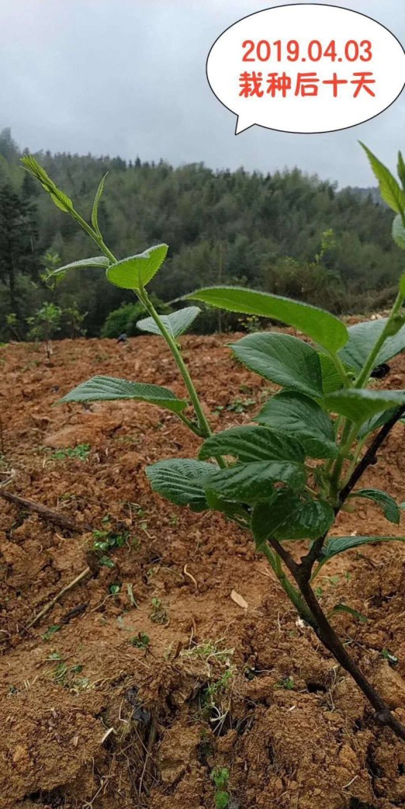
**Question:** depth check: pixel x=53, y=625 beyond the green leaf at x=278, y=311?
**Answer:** Yes

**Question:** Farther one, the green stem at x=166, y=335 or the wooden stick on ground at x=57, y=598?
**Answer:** wooden stick on ground

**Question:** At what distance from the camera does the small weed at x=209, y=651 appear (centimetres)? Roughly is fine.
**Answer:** 79

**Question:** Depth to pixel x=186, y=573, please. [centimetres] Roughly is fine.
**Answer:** 95

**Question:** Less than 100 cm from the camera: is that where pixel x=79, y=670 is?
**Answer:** Yes

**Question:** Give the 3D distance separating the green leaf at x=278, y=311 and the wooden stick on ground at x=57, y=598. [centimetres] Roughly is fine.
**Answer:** 64

